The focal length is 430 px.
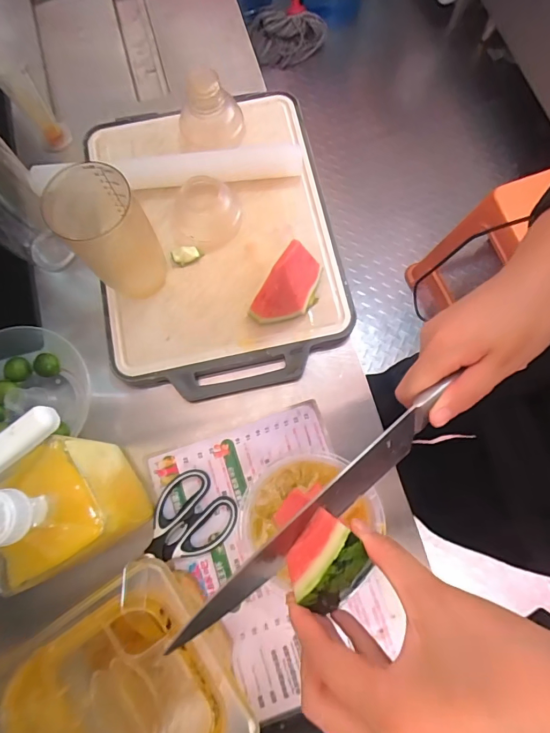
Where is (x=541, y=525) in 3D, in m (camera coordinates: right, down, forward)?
(0.316, 0.188, 0.506)

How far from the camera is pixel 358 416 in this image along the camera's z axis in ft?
1.691

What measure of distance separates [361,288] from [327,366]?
925 millimetres

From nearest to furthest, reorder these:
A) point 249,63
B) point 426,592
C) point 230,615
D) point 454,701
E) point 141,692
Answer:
point 454,701
point 426,592
point 141,692
point 230,615
point 249,63

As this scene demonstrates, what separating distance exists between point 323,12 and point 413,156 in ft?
2.190

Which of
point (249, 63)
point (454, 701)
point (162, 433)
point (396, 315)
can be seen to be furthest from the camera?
point (396, 315)

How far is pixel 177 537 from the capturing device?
482mm

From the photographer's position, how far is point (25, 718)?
0.320 m

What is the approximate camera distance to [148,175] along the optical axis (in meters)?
0.560

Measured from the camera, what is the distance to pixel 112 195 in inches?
17.91

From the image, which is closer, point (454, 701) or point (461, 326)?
point (454, 701)

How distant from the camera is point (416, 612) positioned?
21.0 cm

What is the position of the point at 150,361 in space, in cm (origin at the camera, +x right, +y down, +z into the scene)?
(-15.0, -0.6, 51.7)

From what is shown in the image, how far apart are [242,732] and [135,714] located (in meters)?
0.080

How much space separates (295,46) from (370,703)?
6.480 ft

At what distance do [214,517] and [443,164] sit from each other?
5.024 feet

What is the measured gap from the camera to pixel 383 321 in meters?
1.351

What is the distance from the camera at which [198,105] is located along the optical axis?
0.528 m

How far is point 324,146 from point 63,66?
0.970 m

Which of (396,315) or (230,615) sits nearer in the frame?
(230,615)

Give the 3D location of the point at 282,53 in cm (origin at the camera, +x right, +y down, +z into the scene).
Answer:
(3.0, -119.3, 162.8)

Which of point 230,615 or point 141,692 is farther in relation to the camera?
point 230,615

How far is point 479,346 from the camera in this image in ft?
0.898
